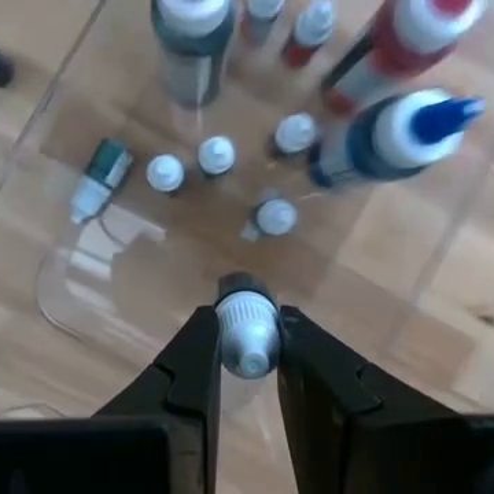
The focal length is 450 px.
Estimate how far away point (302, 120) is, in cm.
21.3
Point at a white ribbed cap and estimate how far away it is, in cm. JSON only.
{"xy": [247, 310], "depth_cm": 10.0}
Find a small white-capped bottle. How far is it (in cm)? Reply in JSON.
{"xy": [217, 155], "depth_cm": 21.7}
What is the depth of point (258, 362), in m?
0.092
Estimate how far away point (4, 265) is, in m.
0.257
